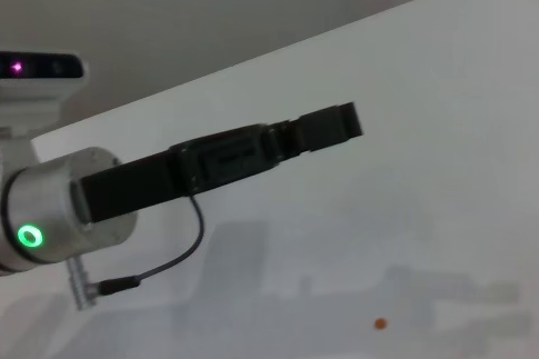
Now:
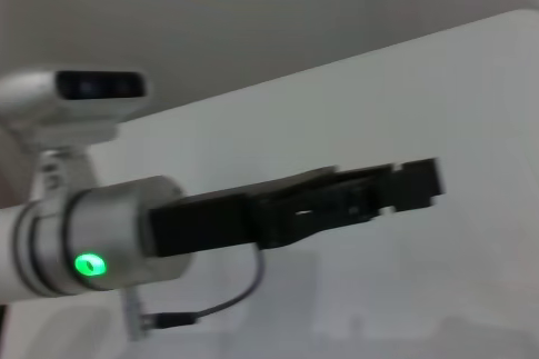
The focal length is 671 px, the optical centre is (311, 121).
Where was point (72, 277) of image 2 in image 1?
[17, 252]
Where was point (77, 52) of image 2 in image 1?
hidden
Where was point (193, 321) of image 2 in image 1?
[137, 284]
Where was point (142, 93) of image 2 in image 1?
[80, 75]
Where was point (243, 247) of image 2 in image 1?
[198, 225]
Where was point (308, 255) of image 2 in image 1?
[260, 226]
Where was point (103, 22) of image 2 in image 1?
[56, 27]
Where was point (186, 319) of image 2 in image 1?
[129, 283]
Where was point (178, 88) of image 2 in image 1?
[137, 88]
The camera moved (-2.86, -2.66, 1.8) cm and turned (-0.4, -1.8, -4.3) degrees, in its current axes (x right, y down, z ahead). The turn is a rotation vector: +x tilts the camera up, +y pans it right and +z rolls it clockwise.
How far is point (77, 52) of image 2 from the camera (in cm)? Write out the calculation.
Match in image 1: hidden, so can't triangulate
Estimated depth ≈ 96.4 cm
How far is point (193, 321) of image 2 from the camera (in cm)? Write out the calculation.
Match in image 1: (137, 284)
Lens distortion: small
With the camera's turn undone = (137, 284) rotated by (0.4, 1.8, 4.3) degrees = (148, 265)
Shift in y = 265 - 321 = -56 px
Pixels from centre = 265 - 121 = 144 px
Depth = (focal length * move down - pixels from centre * move ahead) / shift = (671 * (-2.66) - 144 * 1.8) / (-56) = (-1784.86 - 259.2) / (-56) = -2044.06 / (-56) = 36.5 cm
